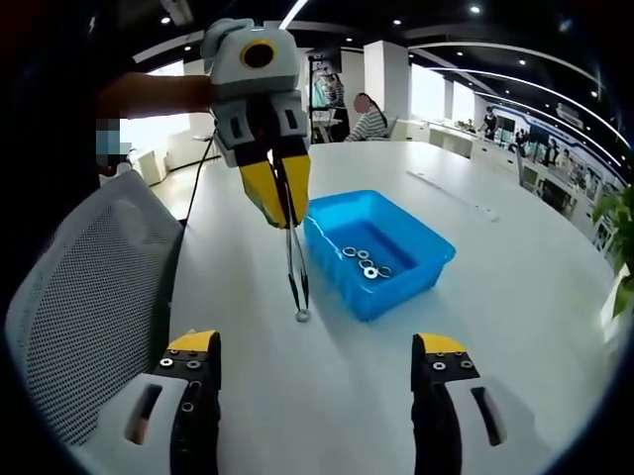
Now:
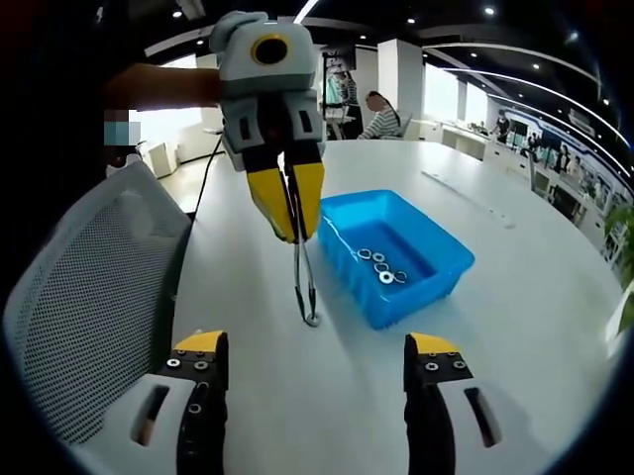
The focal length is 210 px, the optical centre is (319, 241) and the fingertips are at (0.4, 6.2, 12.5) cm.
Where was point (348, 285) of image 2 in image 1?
[334, 282]
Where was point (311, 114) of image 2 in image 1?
[296, 113]
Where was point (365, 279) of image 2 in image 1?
[349, 275]
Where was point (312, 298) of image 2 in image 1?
[305, 287]
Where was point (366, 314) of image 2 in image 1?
[351, 308]
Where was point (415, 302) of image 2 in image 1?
[399, 294]
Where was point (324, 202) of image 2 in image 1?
[310, 203]
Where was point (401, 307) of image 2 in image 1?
[386, 300]
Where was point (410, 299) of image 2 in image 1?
[394, 291]
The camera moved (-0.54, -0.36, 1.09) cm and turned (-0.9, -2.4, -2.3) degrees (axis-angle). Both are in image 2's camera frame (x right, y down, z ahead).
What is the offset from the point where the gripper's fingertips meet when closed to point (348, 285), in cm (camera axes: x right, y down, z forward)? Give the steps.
Same point in image 1: (334, 282)
Lens distortion: small
Without the rotation = (334, 282) rotated by (0.9, 2.4, 2.3) degrees = (341, 279)
Parallax in x = 341 - 348 = -7 px, too small to triangulate
Depth by eye ~ 21.1 cm
Right of the camera = (x - centre x) * depth / focal length = (348 - 319) * 21.1 / 210 = 2.9 cm
Down from the camera = (y - centre y) * depth / focal length = (285 - 241) * 21.1 / 210 = 4.4 cm
Offset = (right, down, depth) - fingertips = (2.9, 4.4, 21.1) - (0.4, 6.2, 12.5) = (2.5, -1.8, 8.6) cm
Would the fingertips close on that exact spot? no
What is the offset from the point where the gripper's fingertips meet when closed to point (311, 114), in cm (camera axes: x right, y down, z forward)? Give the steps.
Same point in image 1: (296, 113)
Lens distortion: too large to triangulate
Depth by eye ~ 14.2 cm
Right of the camera ~ -0.6 cm
Down from the camera ~ -10.0 cm
Offset = (right, down, depth) - fingertips = (-0.6, -10.0, 14.2) - (0.4, 6.2, 12.5) = (-1.0, -16.2, 1.7) cm
Would the fingertips close on that exact spot? no
